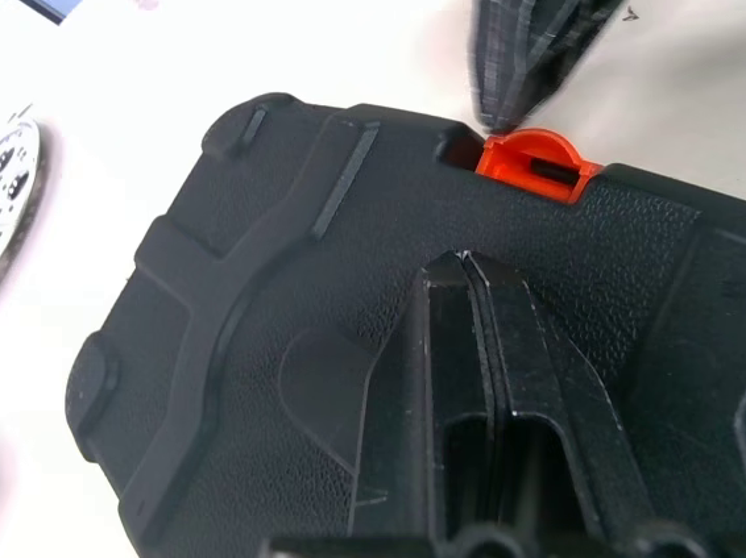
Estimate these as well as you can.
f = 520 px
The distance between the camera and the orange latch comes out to 12 cm.
